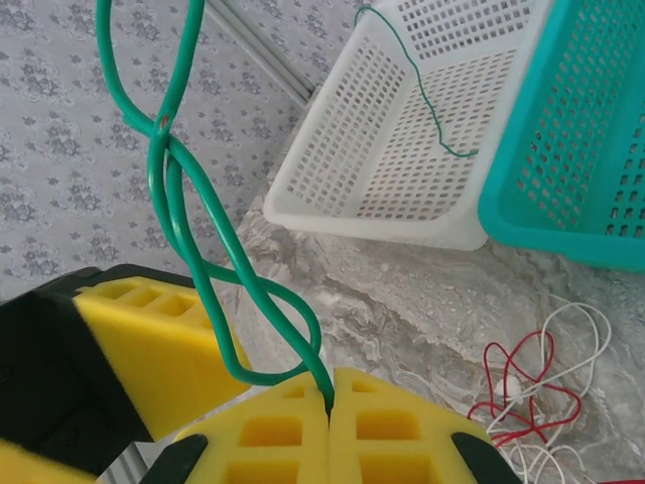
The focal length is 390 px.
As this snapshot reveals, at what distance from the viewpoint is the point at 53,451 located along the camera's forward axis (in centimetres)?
12.8

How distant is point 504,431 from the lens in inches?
11.16

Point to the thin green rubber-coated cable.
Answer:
(181, 232)

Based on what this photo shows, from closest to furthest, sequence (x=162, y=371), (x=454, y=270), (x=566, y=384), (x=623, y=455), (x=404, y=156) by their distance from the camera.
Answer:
(x=162, y=371) → (x=623, y=455) → (x=566, y=384) → (x=454, y=270) → (x=404, y=156)

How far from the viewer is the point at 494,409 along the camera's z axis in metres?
0.295

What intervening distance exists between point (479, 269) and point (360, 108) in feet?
0.911

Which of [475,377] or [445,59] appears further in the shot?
[445,59]

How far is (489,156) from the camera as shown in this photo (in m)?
0.277

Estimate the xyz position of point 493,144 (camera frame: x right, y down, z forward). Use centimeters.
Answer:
(12.1, -7.0, 28.1)

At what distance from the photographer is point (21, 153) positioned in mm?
556

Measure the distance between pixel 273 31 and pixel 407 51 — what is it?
302 mm

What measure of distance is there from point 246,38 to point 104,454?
0.757m

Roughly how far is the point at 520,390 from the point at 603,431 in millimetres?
53

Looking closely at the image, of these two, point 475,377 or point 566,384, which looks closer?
point 566,384

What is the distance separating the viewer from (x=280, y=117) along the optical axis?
0.821 metres

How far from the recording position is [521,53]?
0.305m

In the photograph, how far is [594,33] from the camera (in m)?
0.316

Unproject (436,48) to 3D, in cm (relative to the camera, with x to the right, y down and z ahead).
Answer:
(15.2, -26.0, 52.5)
